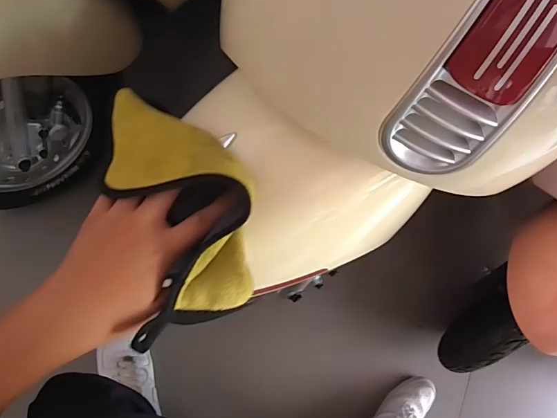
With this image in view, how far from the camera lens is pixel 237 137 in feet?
1.24

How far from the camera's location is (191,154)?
33.5 cm

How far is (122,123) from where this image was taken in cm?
38.6

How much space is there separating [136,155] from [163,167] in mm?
39

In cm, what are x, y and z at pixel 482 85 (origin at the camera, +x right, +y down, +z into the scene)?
(12.5, -7.6, 23.4)

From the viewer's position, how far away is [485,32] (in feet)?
0.69

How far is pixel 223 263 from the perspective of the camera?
13.16 inches

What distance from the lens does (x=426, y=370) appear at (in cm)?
85.9

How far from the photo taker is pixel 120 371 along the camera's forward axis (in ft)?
2.25

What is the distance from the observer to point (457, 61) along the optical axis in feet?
0.75

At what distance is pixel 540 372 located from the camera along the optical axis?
90.8 cm

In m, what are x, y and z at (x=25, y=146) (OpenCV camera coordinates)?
(-0.373, -0.080, 0.539)

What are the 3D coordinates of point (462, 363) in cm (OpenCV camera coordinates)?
(32.8, 29.1, 69.5)
